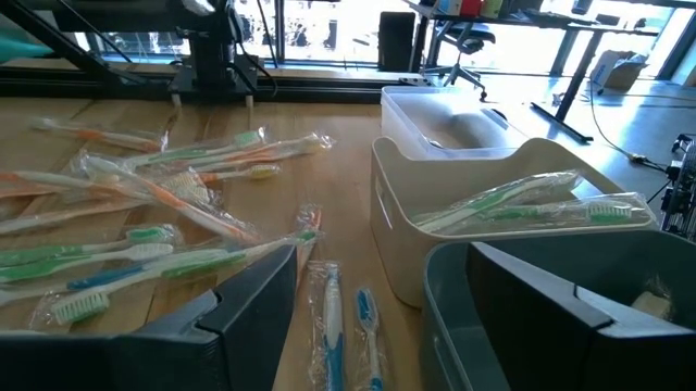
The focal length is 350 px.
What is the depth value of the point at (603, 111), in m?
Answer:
Roughly 3.178 m
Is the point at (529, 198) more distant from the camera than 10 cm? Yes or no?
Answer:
Yes
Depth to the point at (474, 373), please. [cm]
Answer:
Roughly 22.6 cm
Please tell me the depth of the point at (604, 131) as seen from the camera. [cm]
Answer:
Roughly 277.3 cm
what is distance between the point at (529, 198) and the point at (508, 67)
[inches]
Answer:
Roughly 150.7 in
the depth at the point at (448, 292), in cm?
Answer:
Roughly 23.0 cm
